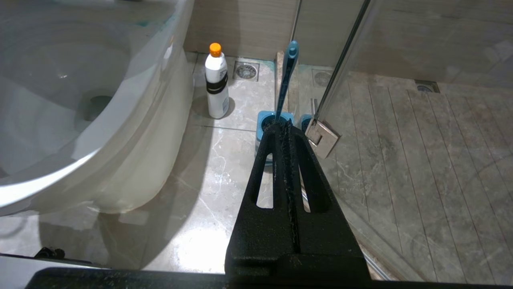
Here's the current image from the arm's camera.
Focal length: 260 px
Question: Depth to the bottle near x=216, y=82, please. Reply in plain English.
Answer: In camera coordinates, the bottle near x=216, y=82 has a depth of 76 centimeters.

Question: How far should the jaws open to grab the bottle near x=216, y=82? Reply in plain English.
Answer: The breadth of the bottle near x=216, y=82 is about 7 centimeters.

